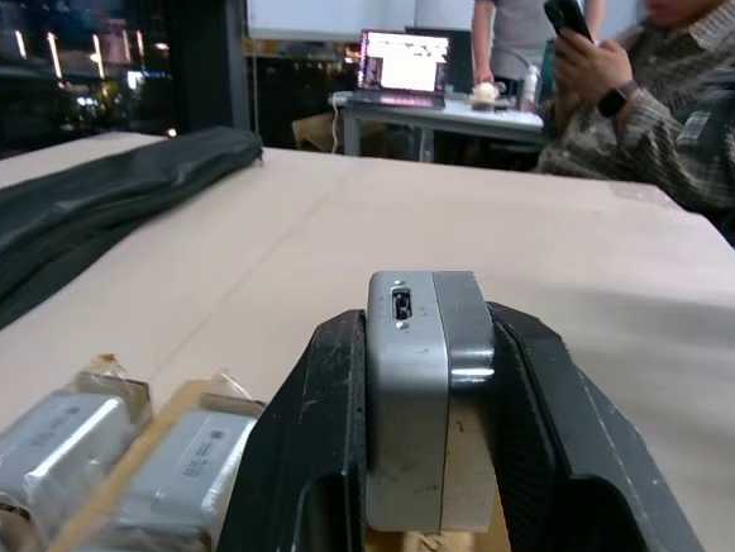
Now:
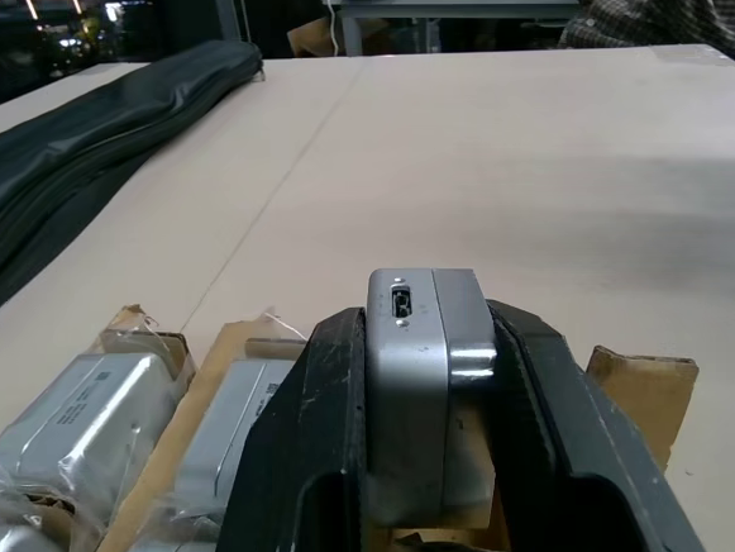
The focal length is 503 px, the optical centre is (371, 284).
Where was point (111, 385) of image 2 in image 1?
[78, 419]
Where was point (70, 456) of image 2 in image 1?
[33, 473]
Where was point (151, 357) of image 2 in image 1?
[117, 400]
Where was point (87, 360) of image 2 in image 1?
[60, 396]
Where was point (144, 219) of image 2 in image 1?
[129, 279]
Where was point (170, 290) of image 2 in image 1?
[141, 346]
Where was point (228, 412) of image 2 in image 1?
[174, 451]
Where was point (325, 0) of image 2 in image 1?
[331, 100]
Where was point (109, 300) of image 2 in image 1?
[83, 349]
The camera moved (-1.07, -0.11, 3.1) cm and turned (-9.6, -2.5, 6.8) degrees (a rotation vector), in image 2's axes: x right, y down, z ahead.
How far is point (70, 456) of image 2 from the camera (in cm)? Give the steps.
Same point in image 1: (33, 473)
Lens distortion: small
With the camera's turn undone = (33, 473) rotated by (9.6, 2.5, -6.8) degrees = (98, 412)
Disparity in y = 412 - 456 = -44 px
Pixels from centre = 412 - 284 = 128 px
Depth = (focal length · move down - pixels from centre · move ahead) / disparity = (503 · (-0.11) - 128 · 3.1) / (-44) = (-55.33 - 396.8) / (-44) = -452.13 / (-44) = 10.3 cm
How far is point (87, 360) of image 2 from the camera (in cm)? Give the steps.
Same point in image 1: (60, 396)
Lens distortion: small
With the camera's turn undone = (60, 396) rotated by (9.6, 2.5, -6.8) degrees = (107, 341)
Disparity in x = 107 - 87 = 20 px
Pixels from centre = 107 - 371 = -264 px
Depth = (focal length · move right - pixels from centre · move ahead) / disparity = (503 · (-1.07) - (-264) · 3.1) / 20 = (-538.21 - (-818.4)) / 20 = 280.19 / 20 = 14.0 cm
